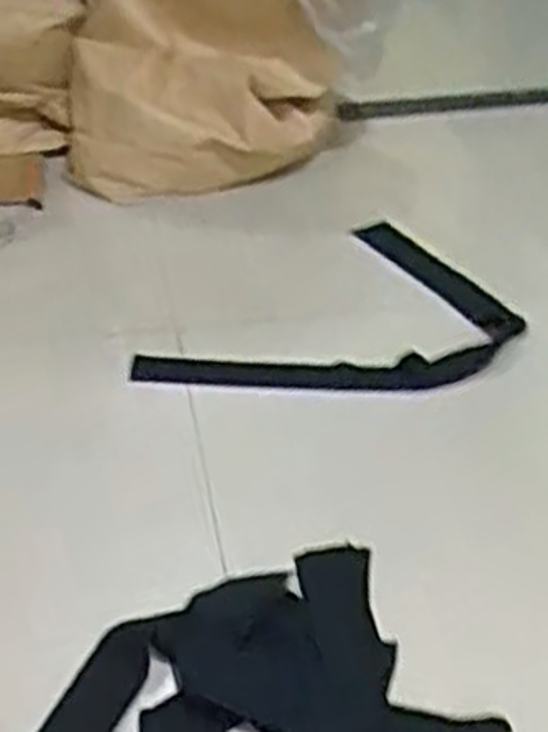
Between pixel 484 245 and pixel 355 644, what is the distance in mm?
929

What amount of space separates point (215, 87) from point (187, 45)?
0.061 meters

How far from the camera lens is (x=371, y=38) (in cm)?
136.0

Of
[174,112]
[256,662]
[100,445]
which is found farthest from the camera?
[174,112]

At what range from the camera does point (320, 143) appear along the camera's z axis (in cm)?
146.3

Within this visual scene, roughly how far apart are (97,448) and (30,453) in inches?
2.39

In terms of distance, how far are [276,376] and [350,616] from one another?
320mm

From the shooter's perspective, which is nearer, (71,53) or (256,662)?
(256,662)

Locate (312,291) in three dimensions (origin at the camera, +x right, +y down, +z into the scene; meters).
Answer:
(0.041, -0.080, 1.215)

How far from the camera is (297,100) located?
1.386 meters

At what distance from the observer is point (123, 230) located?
1.338m

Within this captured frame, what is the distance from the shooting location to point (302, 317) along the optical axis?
120.3 centimetres

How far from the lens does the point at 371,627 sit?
0.770 m

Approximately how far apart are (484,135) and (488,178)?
0.186ft

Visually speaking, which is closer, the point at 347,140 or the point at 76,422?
the point at 76,422

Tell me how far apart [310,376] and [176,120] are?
447 millimetres

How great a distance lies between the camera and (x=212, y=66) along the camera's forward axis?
1391mm

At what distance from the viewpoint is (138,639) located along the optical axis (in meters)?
0.751

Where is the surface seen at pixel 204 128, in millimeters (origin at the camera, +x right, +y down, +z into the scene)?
(-84, -280, 1334)

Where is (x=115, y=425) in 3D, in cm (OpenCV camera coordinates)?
(-14.5, 5.5, 100.4)

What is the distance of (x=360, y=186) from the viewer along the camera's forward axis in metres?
1.520

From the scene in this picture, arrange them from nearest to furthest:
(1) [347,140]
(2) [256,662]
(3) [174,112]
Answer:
1. (2) [256,662]
2. (3) [174,112]
3. (1) [347,140]

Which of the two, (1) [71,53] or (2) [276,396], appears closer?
(2) [276,396]
